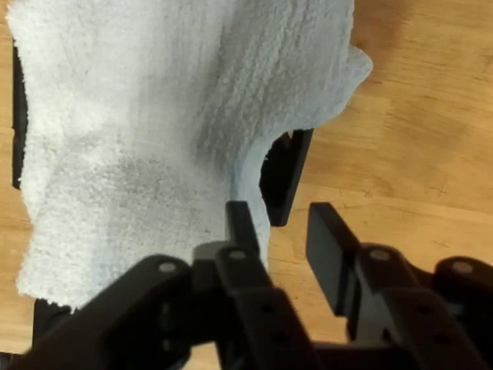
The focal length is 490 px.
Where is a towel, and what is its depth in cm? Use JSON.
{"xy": [164, 85], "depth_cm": 18.4}
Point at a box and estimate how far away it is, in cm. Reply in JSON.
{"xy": [286, 181], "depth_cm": 23.1}
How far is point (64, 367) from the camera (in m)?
0.087
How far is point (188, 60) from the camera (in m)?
0.182
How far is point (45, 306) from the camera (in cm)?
42.4
